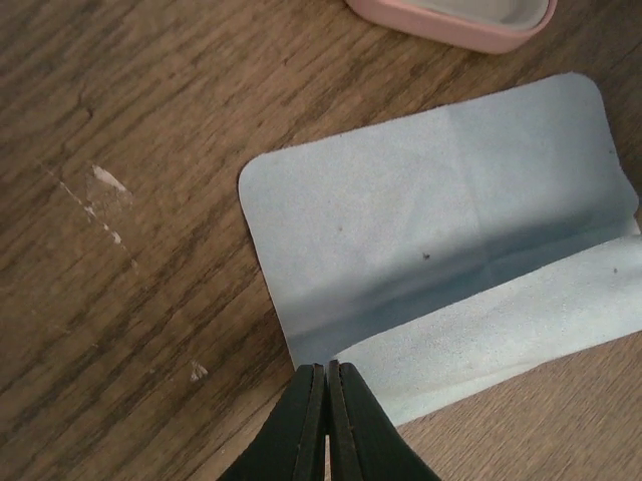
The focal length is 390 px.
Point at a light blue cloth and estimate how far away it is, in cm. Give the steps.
Location: (441, 229)
Opposite edges: (411, 115), (498, 382)
Size in pixels = sqrt((498 - 411)^2 + (382 - 115)^2) = 281 px
Physical size: about 9.4 cm
Depth = focal length * physical size / size in pixels = 390 * 9.4 / 281 = 13.0 cm
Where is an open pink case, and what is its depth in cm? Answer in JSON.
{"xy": [471, 35], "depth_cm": 12.2}
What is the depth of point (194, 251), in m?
0.120
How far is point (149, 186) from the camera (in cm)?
11.8
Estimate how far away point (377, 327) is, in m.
0.129
